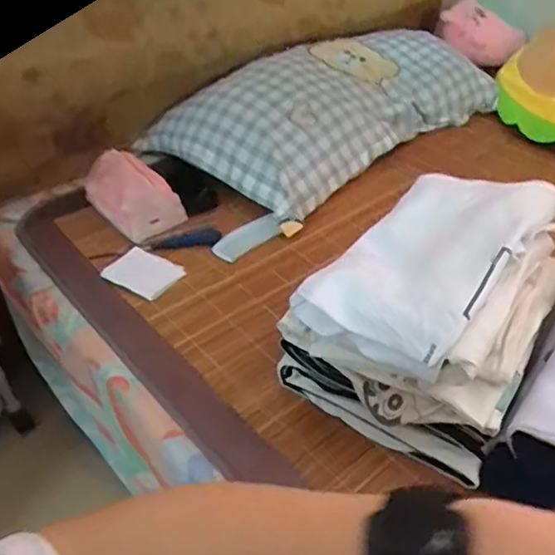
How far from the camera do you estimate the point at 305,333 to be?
0.562 meters

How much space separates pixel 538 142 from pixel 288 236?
52.7 centimetres

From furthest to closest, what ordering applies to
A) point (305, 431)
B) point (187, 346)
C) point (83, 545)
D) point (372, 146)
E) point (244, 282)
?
1. point (372, 146)
2. point (244, 282)
3. point (187, 346)
4. point (305, 431)
5. point (83, 545)

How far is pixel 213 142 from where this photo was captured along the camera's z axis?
0.917m

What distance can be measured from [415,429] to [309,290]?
0.166 m

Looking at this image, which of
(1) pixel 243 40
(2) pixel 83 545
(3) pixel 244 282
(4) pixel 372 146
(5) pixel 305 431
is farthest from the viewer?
(1) pixel 243 40

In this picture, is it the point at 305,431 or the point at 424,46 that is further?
the point at 424,46

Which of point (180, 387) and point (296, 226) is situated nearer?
point (180, 387)

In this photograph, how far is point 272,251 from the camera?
826 mm

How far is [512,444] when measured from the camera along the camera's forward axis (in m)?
0.515

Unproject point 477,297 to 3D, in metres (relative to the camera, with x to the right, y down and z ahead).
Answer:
(0.171, 0.017, 0.493)

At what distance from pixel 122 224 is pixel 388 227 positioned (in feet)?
1.254

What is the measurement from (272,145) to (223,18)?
25.8 centimetres

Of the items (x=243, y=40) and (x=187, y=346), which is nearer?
(x=187, y=346)

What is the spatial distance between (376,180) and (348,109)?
0.145 meters

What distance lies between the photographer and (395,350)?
1.587 feet

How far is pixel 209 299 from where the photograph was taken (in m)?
0.743

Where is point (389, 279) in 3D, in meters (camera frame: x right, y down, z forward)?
(0.103, 0.002, 0.529)

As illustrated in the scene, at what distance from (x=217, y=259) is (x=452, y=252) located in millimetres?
368

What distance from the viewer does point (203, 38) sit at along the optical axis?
0.980 meters

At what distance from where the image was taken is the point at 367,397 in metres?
0.554

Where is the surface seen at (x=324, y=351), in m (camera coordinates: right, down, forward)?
(0.046, 0.072, 0.564)

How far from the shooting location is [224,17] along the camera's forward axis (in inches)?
38.59
